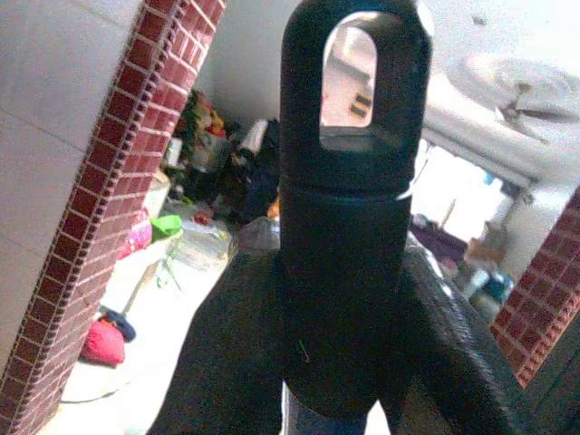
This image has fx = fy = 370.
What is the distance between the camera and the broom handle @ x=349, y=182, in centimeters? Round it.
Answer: 6 centimeters
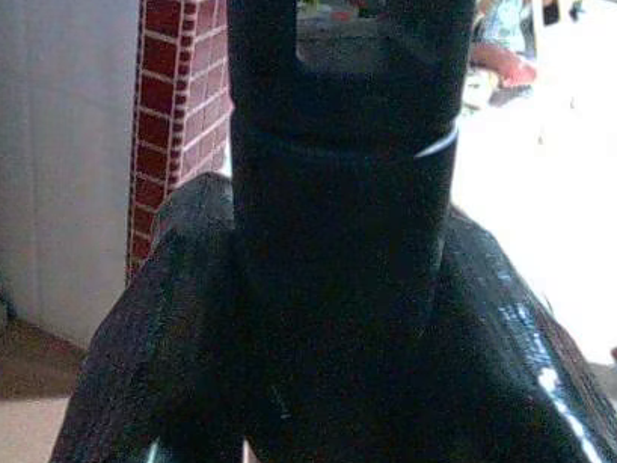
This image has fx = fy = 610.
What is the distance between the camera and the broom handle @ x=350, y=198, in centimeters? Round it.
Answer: 6 centimeters
